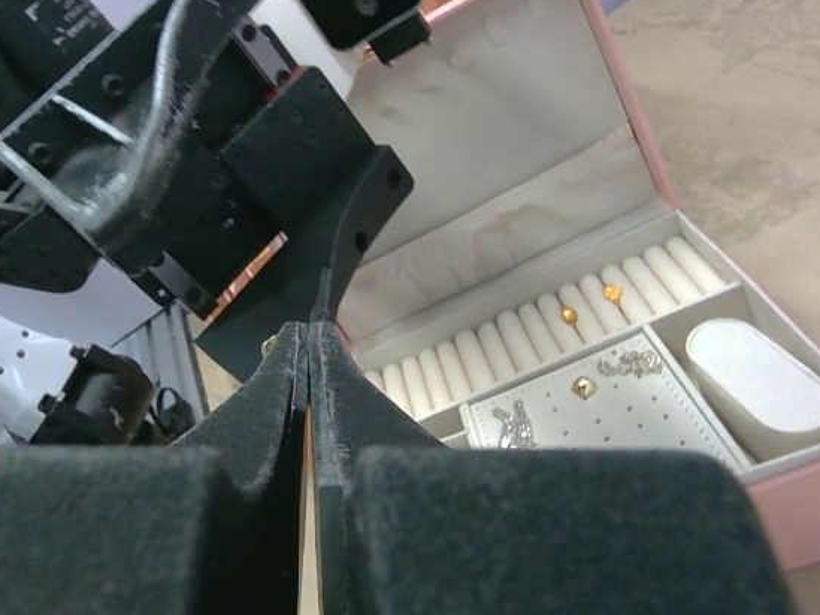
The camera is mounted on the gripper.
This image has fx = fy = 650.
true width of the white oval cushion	4.0 cm
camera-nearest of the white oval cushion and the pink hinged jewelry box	the white oval cushion
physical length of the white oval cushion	7.1 cm
